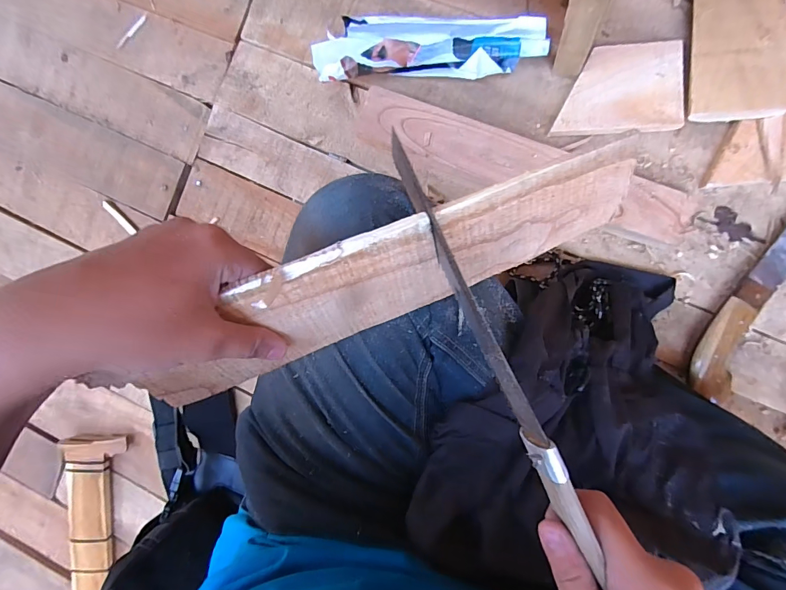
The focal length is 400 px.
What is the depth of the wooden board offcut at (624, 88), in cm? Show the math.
Edge pixels: (550, 129), (684, 122)
Physical size ≈ 15.3 cm
Apparent size = √((684 − 550)² + (129 − 122)²) = 134 px
Depth = focal length × physical size / apparent size = 400 × 15.3 / 134 = 45.7 cm
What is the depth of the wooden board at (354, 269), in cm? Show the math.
Edge pixels: (135, 384), (631, 175)
Physical size ≈ 33.7 cm
Apparent size = √((631 − 135)² + (384 − 175)²) = 538 px
Depth = focal length × physical size / apparent size = 400 × 33.7 / 538 = 25.1 cm
